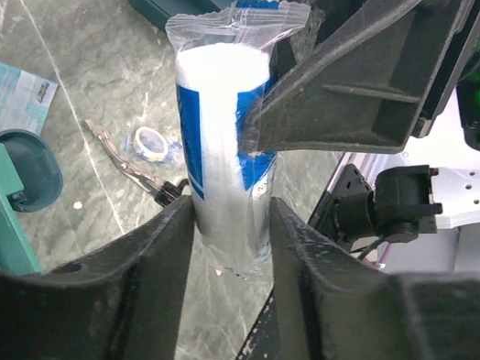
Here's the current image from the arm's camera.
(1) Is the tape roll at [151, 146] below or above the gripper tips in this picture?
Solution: above
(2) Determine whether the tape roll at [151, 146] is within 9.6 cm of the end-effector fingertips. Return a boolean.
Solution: false
